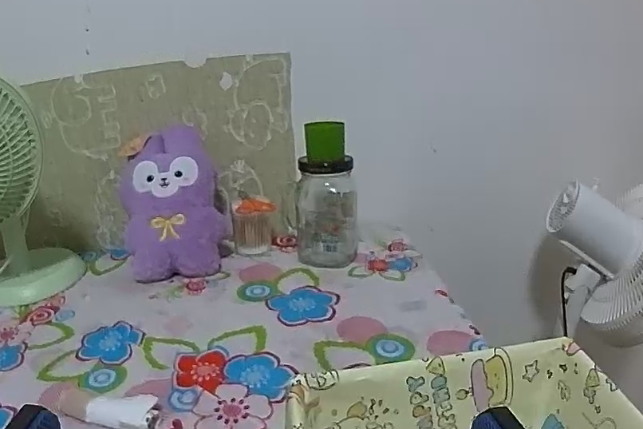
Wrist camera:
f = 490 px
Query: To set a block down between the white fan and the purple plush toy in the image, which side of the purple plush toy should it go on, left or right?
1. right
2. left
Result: 1
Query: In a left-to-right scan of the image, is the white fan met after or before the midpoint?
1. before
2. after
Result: 2
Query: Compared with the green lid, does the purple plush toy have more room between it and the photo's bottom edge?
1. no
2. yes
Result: 1
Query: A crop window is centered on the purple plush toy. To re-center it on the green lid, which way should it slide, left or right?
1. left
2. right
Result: 2
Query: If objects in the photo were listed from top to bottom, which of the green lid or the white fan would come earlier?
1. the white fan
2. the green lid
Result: 2
